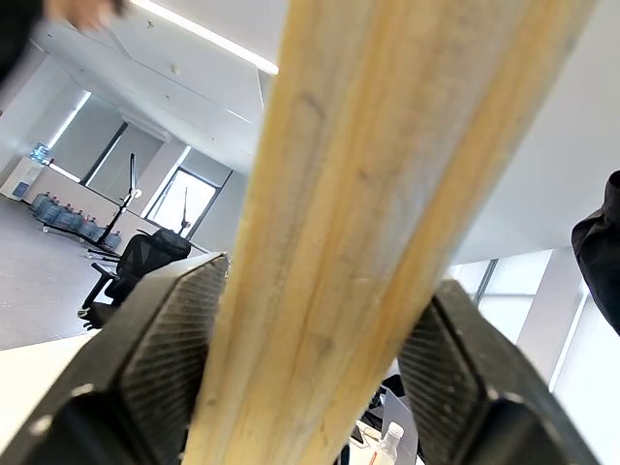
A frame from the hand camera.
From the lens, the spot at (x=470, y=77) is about 7cm away.
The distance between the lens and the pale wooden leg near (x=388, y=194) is 7cm.
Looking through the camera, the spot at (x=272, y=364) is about 7cm away.
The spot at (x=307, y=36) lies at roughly 7cm from the camera.
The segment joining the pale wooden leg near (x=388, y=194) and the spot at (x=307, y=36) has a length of 4cm.
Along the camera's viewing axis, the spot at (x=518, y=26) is 6cm out.
